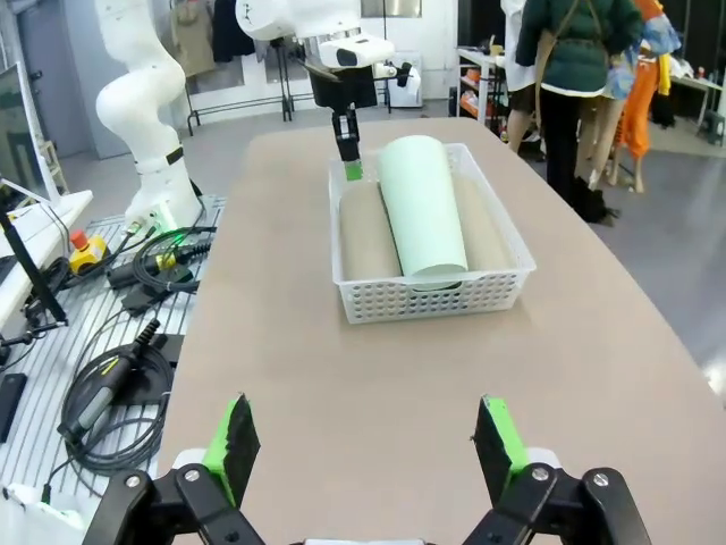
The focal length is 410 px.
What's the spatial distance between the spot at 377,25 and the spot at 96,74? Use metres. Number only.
2.74
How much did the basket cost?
Can't tell from the photo.
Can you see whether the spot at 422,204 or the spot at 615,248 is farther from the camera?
spot at 615,248
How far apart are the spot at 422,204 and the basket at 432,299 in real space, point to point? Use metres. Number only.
0.10
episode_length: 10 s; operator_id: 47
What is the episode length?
10 s
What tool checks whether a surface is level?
A spirit level
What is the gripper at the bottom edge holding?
It isn't holding anything; its jaws are open and empty.
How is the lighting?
Bright and even
